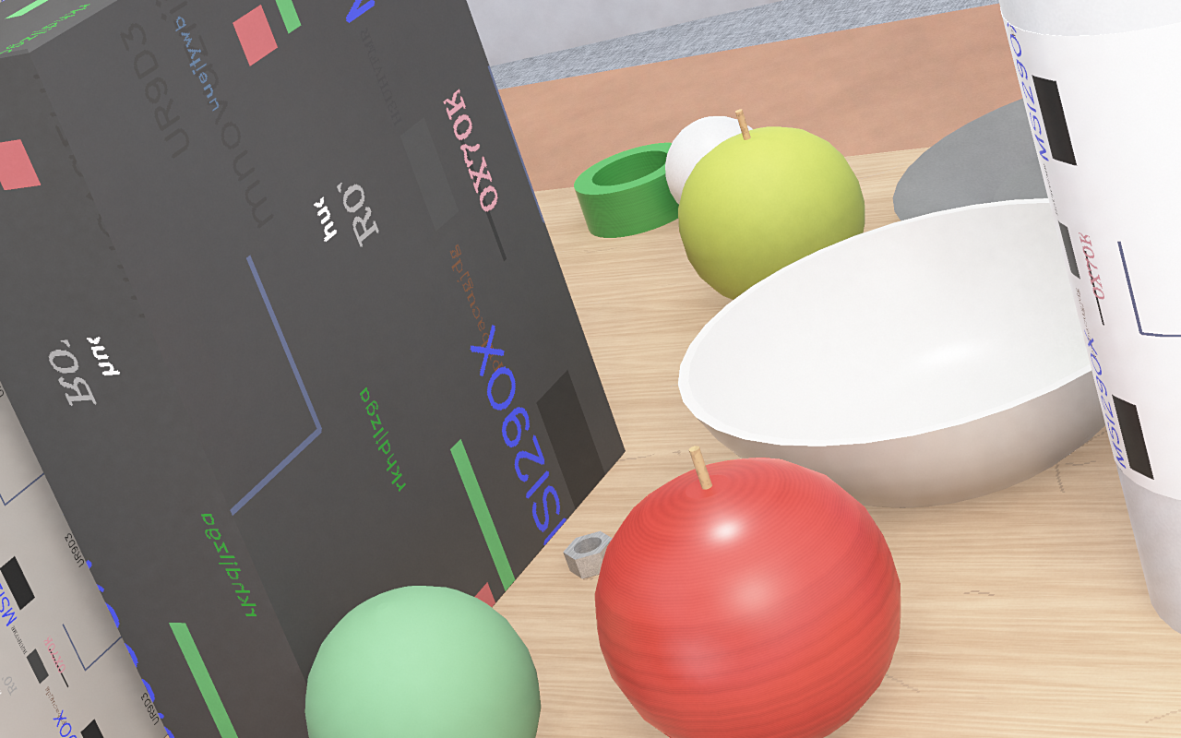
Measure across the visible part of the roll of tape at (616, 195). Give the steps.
Real size ≈ 3.6 cm
Opposite edges: (581, 204), (667, 183)
Size in the image = sqrt((667 - 581)^2 + (204 - 183)^2) = 89 px
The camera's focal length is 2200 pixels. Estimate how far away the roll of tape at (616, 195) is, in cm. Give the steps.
Distance from the camera = focal length * real size / size in the image = 2200 * 3.6 / 89 = 89.0 cm
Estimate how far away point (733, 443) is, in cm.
58.3
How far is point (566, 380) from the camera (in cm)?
66.2
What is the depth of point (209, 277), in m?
0.534
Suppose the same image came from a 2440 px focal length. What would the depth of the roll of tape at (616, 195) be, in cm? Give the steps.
Distance from the camera = focal length * real size / size in the image = 2440 * 3.6 / 89 = 98.7 cm
